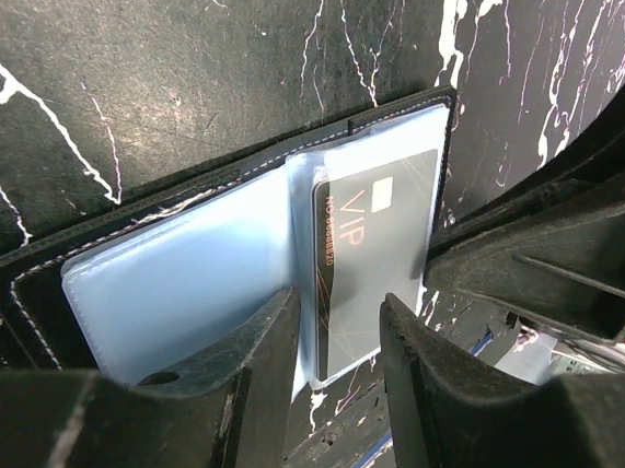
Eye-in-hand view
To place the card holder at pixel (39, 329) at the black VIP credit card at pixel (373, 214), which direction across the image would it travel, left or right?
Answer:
right
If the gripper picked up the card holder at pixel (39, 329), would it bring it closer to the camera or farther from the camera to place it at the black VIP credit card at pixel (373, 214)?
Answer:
farther
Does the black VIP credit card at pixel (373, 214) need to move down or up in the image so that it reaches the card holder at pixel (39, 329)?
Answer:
down
